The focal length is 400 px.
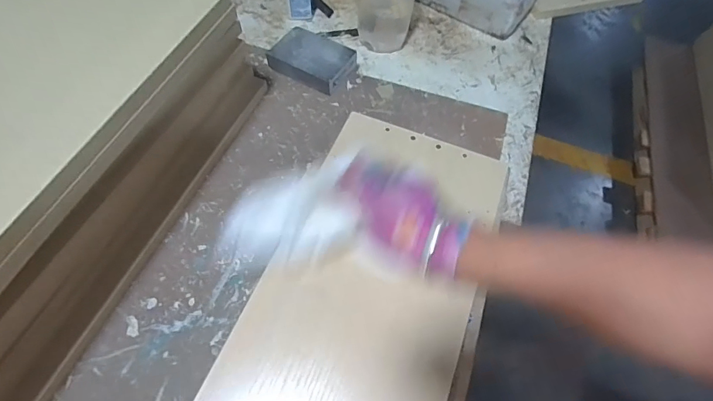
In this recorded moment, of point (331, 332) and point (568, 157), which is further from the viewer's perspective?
point (568, 157)

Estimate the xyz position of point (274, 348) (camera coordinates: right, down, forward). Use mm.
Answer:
(-72, 129, 349)

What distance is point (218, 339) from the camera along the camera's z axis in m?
0.37

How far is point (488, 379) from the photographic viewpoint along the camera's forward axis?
118.0 cm

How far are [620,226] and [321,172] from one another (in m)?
1.54

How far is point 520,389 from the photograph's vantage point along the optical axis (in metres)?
1.16

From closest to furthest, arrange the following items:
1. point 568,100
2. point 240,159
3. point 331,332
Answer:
point 331,332 → point 240,159 → point 568,100

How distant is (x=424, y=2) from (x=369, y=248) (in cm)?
47.1

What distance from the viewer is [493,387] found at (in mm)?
1172

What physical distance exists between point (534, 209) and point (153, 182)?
4.834 ft

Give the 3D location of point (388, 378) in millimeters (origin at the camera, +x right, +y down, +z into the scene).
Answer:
(28, 154, 346)

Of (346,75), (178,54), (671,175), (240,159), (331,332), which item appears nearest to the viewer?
(178,54)

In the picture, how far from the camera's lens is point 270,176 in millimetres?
465

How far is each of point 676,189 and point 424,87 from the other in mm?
1510

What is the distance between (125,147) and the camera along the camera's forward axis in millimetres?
306

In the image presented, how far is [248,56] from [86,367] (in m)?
0.41

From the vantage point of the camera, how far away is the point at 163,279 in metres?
0.40

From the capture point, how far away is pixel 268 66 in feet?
1.81

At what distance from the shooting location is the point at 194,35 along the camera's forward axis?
1.083ft

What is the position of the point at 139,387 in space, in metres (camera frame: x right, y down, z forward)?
(-0.190, 0.163, 0.350)

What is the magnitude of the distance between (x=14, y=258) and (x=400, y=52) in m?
0.52

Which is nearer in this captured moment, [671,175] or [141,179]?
[141,179]

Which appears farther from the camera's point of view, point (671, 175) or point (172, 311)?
point (671, 175)
